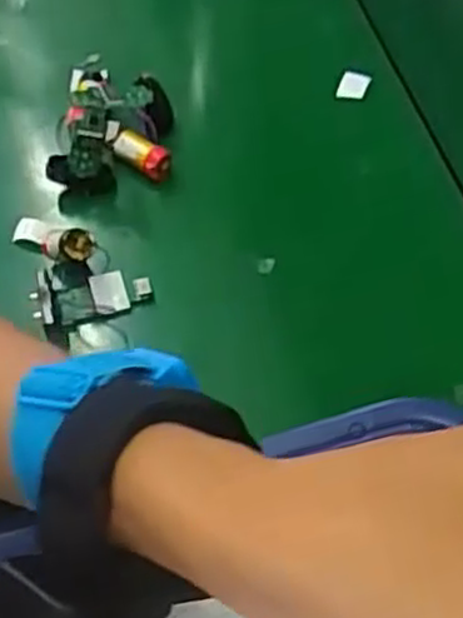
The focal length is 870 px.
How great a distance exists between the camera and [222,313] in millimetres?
485

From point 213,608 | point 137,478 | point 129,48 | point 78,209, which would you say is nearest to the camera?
point 137,478

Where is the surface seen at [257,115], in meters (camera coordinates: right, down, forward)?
(0.015, -0.108, 0.498)

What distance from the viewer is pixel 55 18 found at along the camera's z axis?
55.1cm

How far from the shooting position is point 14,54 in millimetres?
534

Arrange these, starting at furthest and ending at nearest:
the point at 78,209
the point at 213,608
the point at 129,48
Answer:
the point at 129,48 > the point at 78,209 > the point at 213,608

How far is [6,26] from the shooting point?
546 millimetres

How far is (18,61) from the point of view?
1.739 feet

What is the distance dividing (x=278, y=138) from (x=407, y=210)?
8.3cm

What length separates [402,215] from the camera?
458 millimetres

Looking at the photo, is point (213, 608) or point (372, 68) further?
point (372, 68)

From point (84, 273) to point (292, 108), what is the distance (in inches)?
6.26

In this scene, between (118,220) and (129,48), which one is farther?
(129,48)

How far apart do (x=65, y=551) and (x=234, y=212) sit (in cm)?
28.2

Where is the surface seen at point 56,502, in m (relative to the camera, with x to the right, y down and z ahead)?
(-0.044, 0.049, 0.220)

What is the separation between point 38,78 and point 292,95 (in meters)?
0.146

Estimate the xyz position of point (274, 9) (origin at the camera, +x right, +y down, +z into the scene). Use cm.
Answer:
(2.6, -17.7, 53.1)

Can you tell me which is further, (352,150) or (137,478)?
(352,150)

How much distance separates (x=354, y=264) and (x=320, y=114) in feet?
0.285

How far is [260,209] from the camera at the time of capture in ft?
1.557

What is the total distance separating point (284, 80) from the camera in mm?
505

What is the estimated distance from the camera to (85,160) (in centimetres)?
44.7

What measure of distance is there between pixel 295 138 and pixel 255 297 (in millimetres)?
89
